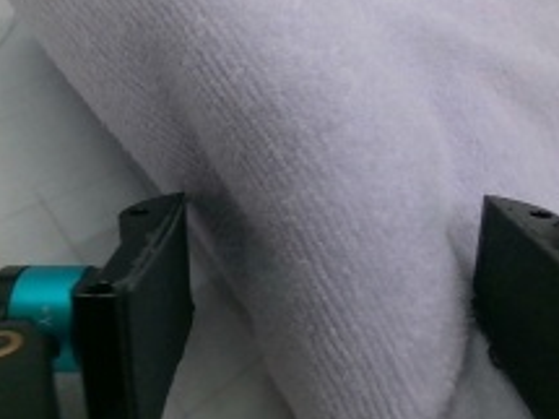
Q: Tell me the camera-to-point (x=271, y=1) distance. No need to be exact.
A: 87 mm
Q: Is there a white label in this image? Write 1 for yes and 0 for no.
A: 0
